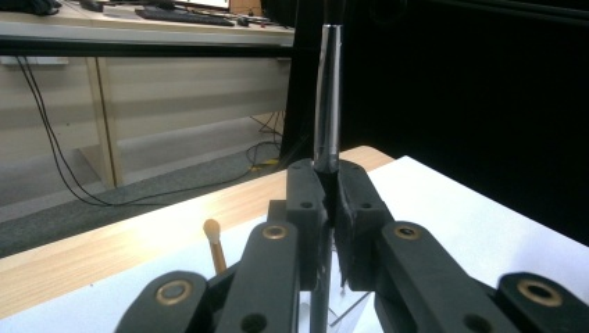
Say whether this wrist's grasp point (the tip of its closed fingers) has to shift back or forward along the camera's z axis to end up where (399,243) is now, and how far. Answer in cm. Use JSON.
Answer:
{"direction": "back", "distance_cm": 4.7}

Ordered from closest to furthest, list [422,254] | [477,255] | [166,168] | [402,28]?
[422,254] < [477,255] < [402,28] < [166,168]

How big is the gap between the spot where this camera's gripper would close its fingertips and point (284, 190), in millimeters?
398

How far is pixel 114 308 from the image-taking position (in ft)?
0.875

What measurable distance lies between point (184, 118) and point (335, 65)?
5.262ft

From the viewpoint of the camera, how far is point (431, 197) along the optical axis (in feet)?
1.750

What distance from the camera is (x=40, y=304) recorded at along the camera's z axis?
25.9 centimetres

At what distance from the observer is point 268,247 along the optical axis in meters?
0.065

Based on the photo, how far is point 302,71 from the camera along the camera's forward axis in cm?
139.4

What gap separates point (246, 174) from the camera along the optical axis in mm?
1830

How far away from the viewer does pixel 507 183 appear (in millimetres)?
1066

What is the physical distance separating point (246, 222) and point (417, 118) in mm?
1094

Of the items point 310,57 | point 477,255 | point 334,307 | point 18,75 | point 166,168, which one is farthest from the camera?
point 166,168

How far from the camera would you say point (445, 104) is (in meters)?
1.175

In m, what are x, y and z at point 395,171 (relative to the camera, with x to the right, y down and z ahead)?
(0.199, 0.010, 0.598)

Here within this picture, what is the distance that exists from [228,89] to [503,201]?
1392mm

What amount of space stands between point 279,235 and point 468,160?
1.276 m

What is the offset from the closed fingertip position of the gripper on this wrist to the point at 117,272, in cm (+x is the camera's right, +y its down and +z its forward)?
(-20.2, 10.8, 21.0)

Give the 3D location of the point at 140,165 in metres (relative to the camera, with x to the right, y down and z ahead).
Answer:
(-0.830, -0.003, 1.617)

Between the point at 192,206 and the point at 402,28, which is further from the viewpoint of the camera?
the point at 402,28

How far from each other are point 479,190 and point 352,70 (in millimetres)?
791

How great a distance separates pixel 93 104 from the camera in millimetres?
1207

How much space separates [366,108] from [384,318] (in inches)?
58.16

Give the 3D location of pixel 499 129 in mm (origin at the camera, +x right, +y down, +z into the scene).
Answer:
(714, -128, 1044)

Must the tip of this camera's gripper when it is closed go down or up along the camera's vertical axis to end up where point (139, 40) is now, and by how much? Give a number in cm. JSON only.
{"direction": "up", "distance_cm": 38.6}

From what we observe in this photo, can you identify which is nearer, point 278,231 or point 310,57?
point 278,231
